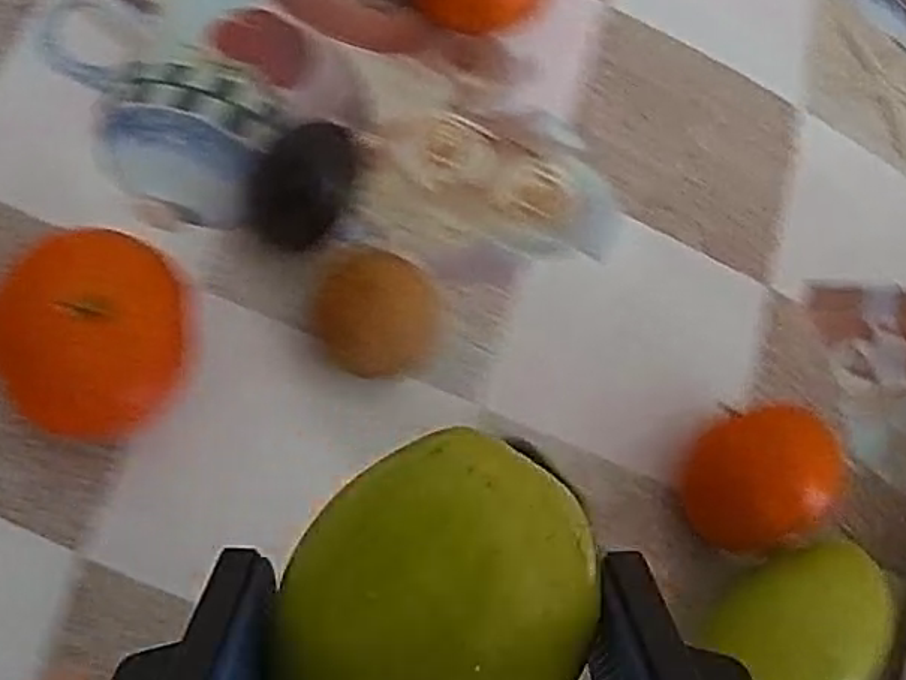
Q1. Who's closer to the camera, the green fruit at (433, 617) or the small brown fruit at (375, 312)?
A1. The green fruit

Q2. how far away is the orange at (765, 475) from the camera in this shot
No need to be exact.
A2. About 18 centimeters

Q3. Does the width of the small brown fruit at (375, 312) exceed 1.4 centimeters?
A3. Yes

